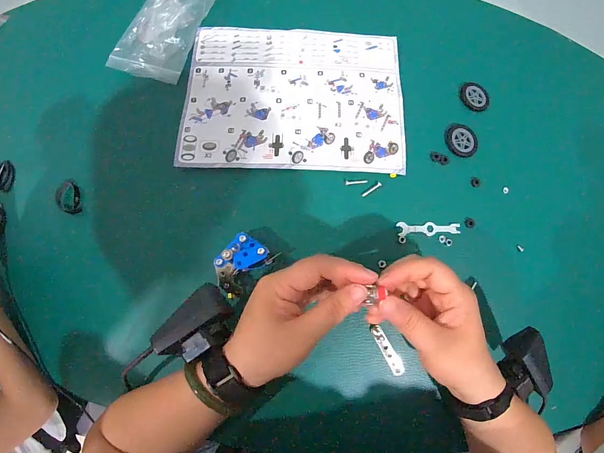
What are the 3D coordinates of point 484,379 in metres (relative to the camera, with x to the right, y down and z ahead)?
(0.146, 0.125, 0.218)

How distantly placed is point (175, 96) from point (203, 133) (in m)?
0.06

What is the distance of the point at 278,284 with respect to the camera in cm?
22.6

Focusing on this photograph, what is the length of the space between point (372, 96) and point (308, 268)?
0.20 meters

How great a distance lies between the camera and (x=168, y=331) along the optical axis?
0.24m

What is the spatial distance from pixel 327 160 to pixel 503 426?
12.21 inches

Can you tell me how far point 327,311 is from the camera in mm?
226

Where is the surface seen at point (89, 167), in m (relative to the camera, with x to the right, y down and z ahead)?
(-0.238, -0.064, 0.313)

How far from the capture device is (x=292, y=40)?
32.8 cm

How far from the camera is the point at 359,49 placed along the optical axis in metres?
0.33

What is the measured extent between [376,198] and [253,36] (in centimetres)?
22.6

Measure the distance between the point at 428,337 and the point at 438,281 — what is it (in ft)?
0.14

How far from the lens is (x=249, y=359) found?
22.3 centimetres

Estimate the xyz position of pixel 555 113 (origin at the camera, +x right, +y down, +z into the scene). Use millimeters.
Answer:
(325, -143, 317)

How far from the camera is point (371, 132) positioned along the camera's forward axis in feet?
1.06

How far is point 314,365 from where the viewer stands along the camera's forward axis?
0.31 meters

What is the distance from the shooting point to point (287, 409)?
1.062 ft
